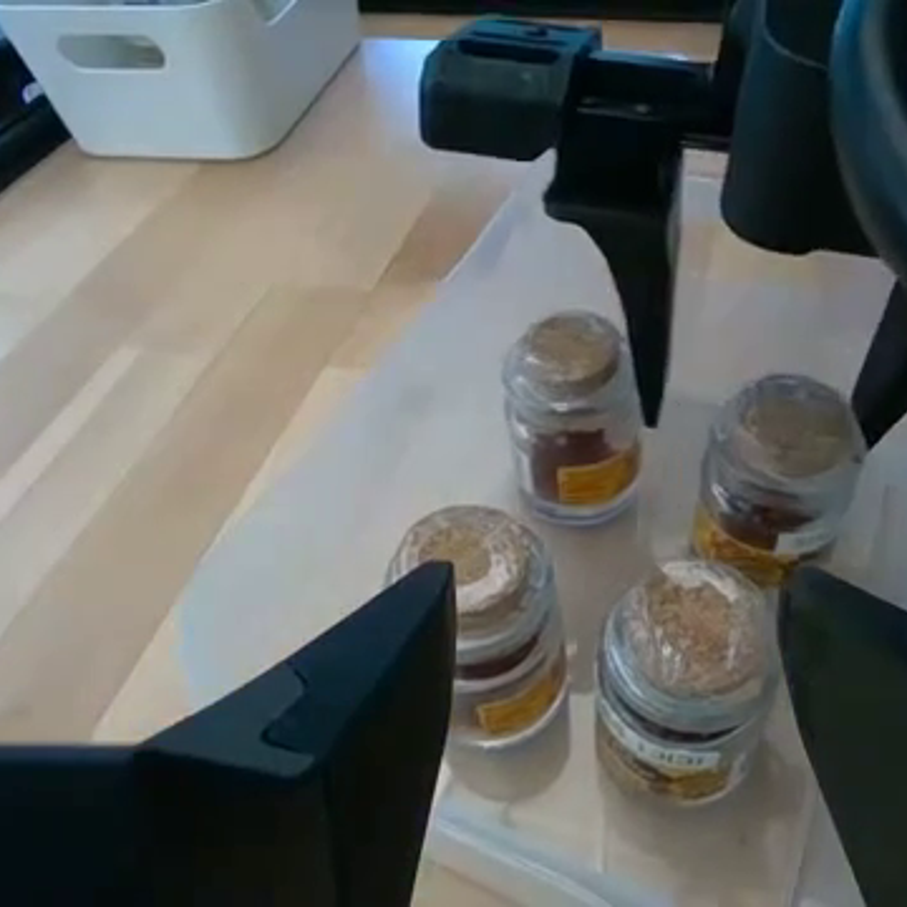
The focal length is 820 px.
Query: Does the jar at [570, 376] surpass 0.82 inches in width?
Result: yes
Query: Say the depth of the jar at [570, 376]. Measure in inches. No need to be exact. Leave out the unit.
Result: 9
Query: What depth would a depth sensor at the camera report for the translucent white tray at [558, 842], in inches? No need to be exact. Leave out the unit.
Result: 8
